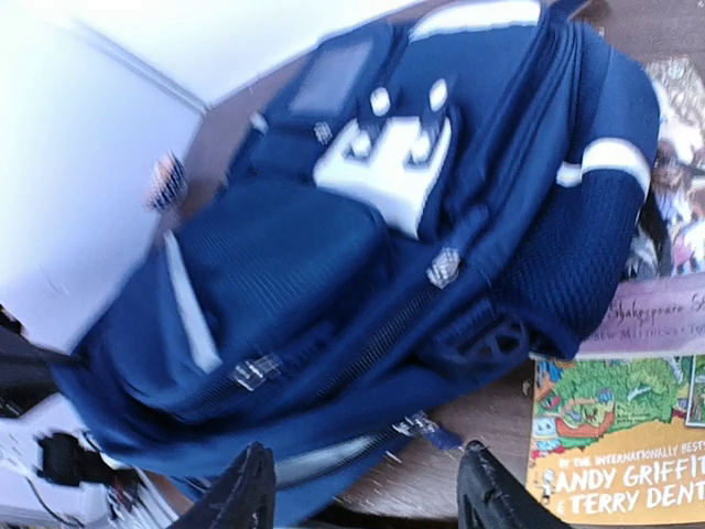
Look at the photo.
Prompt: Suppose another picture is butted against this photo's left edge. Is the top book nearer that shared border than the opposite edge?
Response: no

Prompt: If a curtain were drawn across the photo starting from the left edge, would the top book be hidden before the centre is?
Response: no

